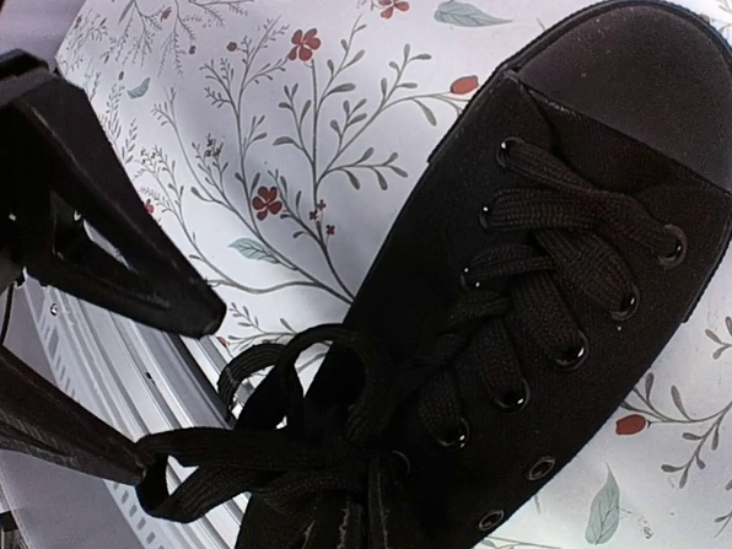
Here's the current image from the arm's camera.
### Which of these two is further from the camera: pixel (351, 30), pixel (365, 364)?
pixel (351, 30)

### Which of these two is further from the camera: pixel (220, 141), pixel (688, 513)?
pixel (220, 141)

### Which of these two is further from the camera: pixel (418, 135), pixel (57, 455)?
pixel (418, 135)

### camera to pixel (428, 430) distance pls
90 millimeters

